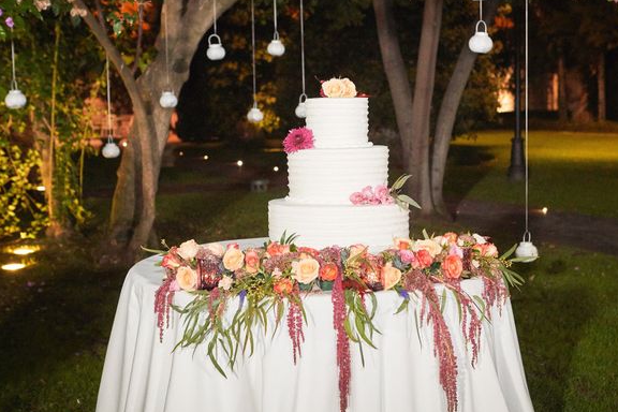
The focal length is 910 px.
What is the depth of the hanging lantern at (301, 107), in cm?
731.8
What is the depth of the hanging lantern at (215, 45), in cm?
810.9
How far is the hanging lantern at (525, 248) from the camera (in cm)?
700.8
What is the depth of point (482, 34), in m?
6.76
